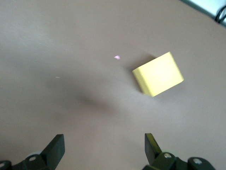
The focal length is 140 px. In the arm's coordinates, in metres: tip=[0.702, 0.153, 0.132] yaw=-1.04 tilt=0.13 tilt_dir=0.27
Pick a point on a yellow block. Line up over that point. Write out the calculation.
Yellow block: at (159, 73)
Going straight down, the gripper lands at: (106, 113)
Offset right in the picture ≈ 0.097 m
Offset up in the picture ≈ 0.081 m
Picture right, in the arm's axes = (cos(yaw), sin(yaw)) = (cos(-1.04), sin(-1.04)) = (0.506, -0.862)
Picture up, in the arm's axes = (-sin(yaw), cos(yaw)) = (0.862, 0.506)
Move = offset right × picture right + offset up × picture up = 0.097 × (0.506, -0.862) + 0.081 × (0.862, 0.506) = (0.119, -0.043) m
Target = tip + move = (0.702, 0.153) + (0.119, -0.043) = (0.821, 0.110) m
Length of the move = √(0.119² + (-0.043)²) = 0.127 m
Lined up before moving (within 0.02 m)? 0.127 ≥ 0.02, so no
